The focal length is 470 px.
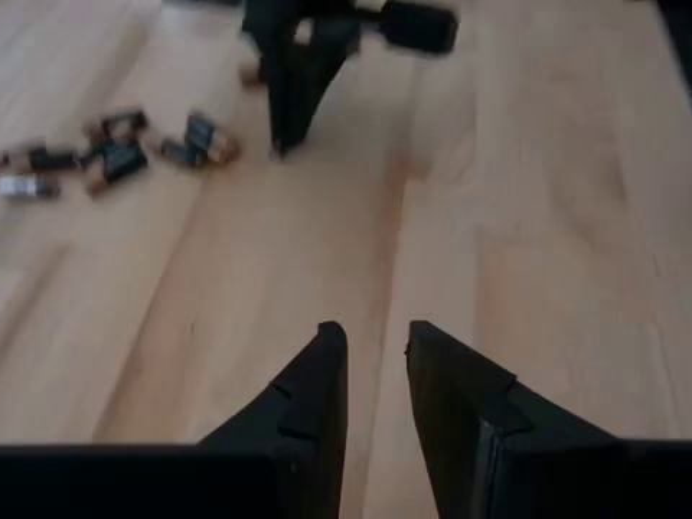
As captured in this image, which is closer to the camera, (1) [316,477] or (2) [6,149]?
(1) [316,477]

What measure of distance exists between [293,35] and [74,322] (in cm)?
22.2

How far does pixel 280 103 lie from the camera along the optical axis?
1.046 ft

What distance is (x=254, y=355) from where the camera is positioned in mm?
249

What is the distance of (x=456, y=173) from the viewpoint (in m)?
0.316

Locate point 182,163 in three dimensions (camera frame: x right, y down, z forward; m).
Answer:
(-0.117, -0.069, 0.329)

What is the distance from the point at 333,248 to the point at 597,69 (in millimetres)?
262

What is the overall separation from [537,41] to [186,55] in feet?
0.994

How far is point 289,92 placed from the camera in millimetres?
318

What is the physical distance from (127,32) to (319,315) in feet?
1.194

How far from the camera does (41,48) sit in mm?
433

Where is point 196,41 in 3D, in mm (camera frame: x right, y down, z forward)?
(-137, -201, 422)

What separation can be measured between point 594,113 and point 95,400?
37.4 centimetres

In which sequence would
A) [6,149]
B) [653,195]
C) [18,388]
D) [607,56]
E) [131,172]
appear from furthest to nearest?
[607,56]
[6,149]
[131,172]
[653,195]
[18,388]

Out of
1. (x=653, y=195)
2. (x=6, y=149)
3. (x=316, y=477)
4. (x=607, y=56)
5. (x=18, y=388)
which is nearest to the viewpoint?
(x=316, y=477)

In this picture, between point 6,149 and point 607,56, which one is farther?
point 607,56

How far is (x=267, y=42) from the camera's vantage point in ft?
0.972

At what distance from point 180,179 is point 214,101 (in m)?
0.086

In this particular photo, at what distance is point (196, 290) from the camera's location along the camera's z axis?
0.898 ft

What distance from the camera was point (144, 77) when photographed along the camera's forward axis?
397 millimetres

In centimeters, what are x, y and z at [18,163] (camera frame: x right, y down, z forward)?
(-24.3, -7.1, 33.3)

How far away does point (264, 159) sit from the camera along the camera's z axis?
0.332 m

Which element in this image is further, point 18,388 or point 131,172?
point 131,172
